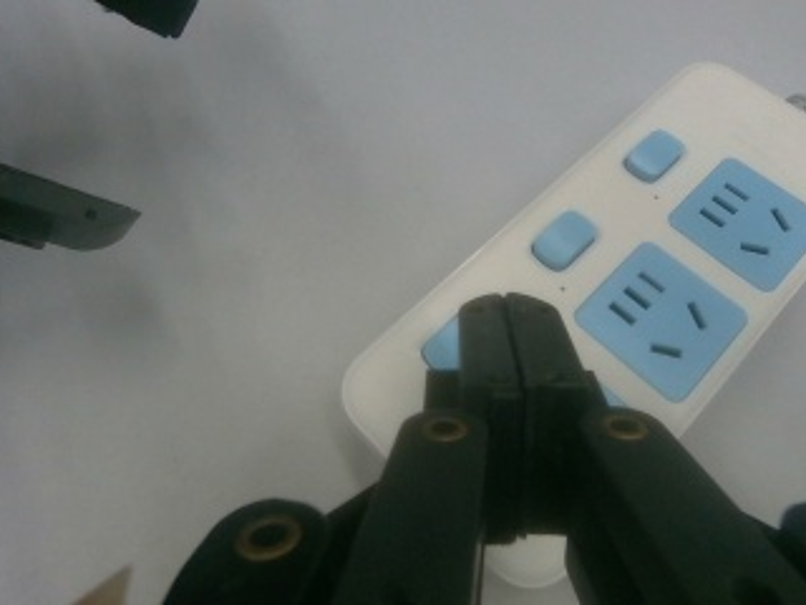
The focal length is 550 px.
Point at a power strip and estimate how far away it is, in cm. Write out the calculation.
Pixel: (668, 245)
Endpoints: (536, 202), (709, 399)
Size in pixels = √((709 - 536)² + (399 - 202)²) = 262 px
Actual size ≈ 7.0 cm
Depth = focal length × actual size / size in pixels = 550 × 7.0 / 262 = 14.7 cm
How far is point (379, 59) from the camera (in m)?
0.218
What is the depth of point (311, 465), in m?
0.154
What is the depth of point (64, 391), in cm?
16.2
